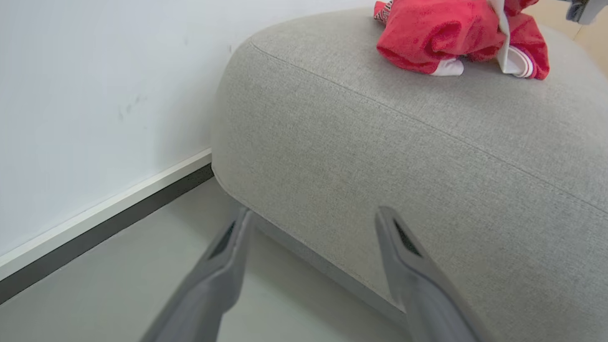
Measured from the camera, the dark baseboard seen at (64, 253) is 17.0 in away.
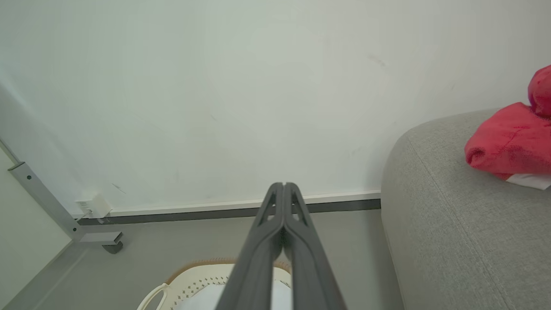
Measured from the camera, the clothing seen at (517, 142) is 7.7 in away.
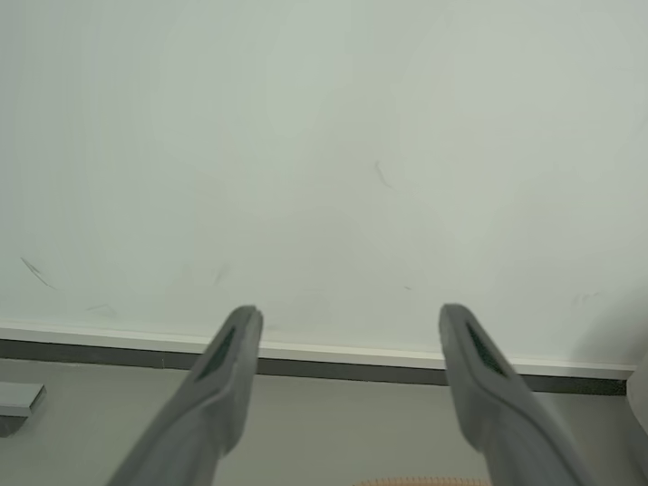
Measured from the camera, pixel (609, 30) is 19.5 in away.
